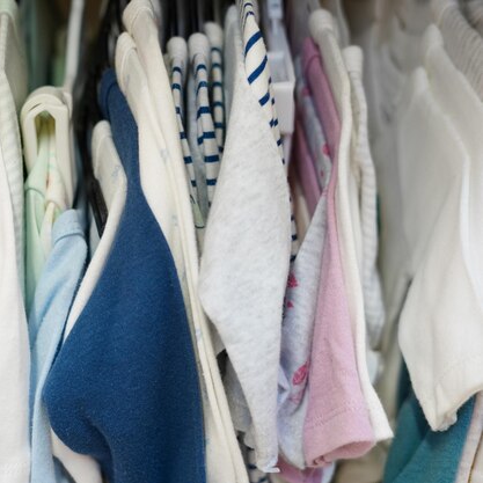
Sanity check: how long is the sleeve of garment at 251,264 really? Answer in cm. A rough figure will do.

It's about 21 centimeters long.

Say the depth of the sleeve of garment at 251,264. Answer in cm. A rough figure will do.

Roughly 53 centimeters from the viewpoint.

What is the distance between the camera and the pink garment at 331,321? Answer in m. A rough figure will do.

Maybe 0.56 meters.

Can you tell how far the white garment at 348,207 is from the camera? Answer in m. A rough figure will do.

Depth: 0.57 meters.

